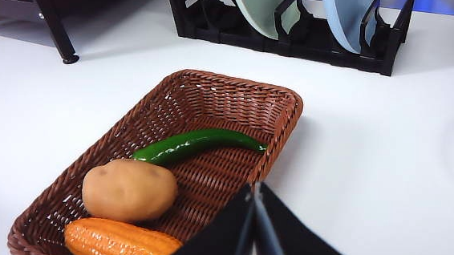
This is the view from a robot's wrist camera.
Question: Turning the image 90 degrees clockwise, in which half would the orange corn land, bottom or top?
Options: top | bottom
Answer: top

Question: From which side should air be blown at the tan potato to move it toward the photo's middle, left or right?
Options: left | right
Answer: left

